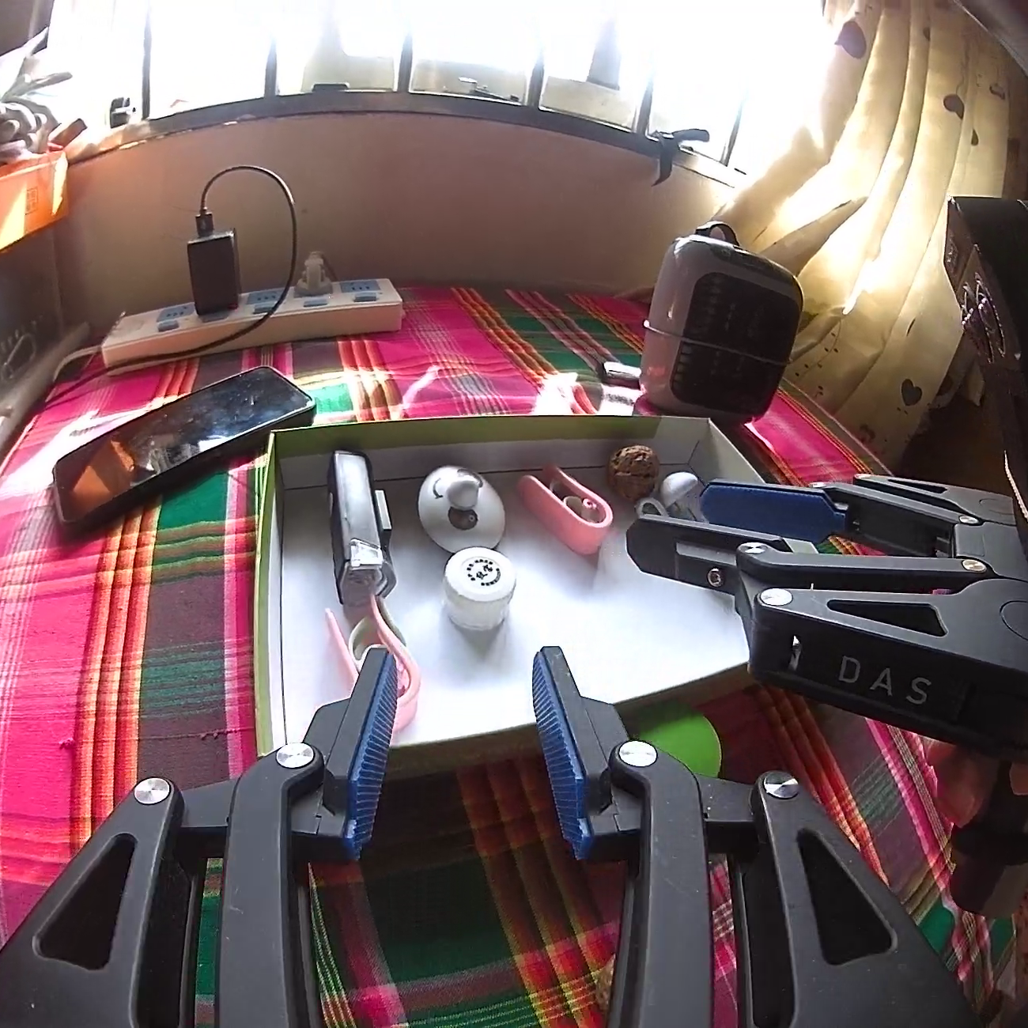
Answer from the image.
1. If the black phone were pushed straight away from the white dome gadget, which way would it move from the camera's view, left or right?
left
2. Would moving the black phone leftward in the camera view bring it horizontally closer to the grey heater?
no
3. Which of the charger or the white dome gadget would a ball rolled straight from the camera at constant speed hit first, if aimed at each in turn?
the white dome gadget
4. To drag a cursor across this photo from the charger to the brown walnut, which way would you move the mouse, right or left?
right
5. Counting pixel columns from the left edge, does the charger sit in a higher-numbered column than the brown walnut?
no
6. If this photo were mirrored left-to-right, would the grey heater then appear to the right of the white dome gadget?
no
